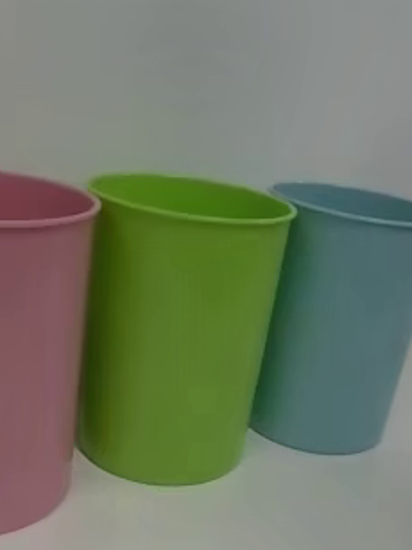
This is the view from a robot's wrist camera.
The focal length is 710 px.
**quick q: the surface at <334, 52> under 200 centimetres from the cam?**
Yes.

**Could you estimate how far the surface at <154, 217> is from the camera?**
47.8 centimetres.

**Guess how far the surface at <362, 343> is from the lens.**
The surface at <362, 343> sits about 58.3 centimetres away.

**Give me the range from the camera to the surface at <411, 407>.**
Estimated at 72.8 centimetres.

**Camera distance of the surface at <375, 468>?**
Approximately 59.7 centimetres.

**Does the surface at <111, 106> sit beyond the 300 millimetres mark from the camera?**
Yes.

